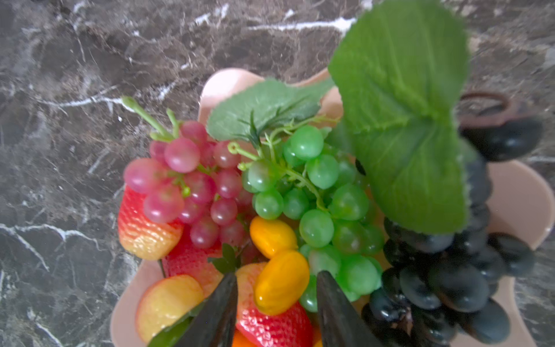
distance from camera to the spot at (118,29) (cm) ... 26.0
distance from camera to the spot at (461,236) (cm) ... 7.8
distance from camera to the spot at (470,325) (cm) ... 8.5
